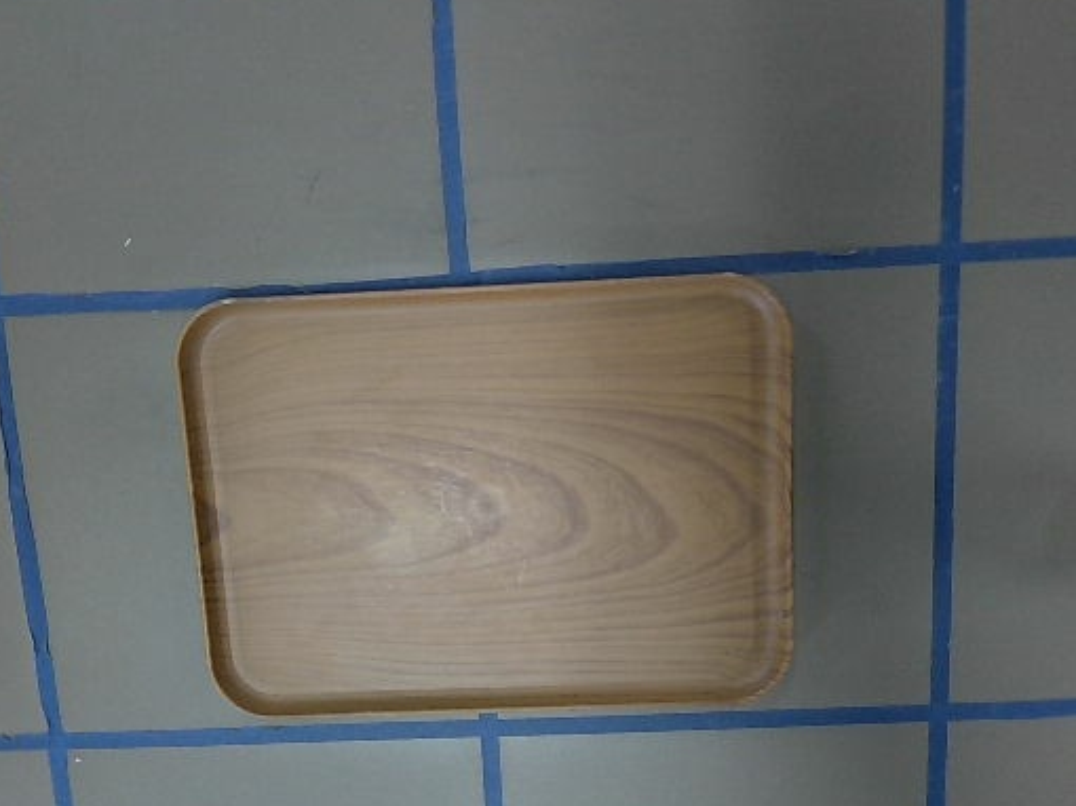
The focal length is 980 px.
For the tray, the width is 0.313m.
